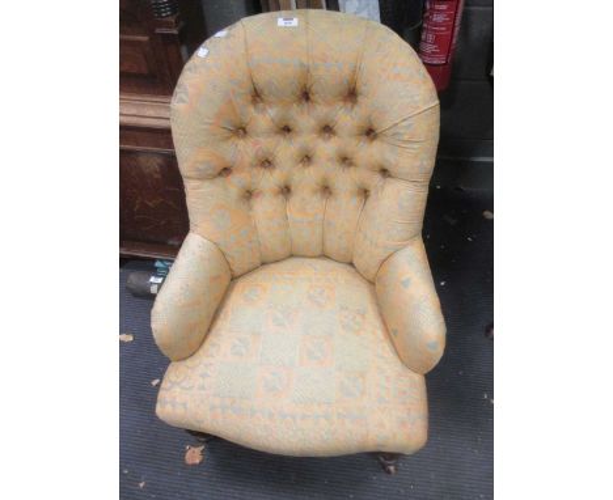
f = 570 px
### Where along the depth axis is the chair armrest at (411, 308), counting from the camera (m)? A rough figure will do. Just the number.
1.17

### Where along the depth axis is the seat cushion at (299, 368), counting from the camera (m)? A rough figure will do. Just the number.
1.19

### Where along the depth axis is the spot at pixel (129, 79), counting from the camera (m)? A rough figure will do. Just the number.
1.42

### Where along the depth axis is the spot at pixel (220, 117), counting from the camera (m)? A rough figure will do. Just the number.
1.18

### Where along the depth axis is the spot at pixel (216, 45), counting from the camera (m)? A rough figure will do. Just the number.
1.14

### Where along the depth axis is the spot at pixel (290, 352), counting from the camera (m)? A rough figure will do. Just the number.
1.21

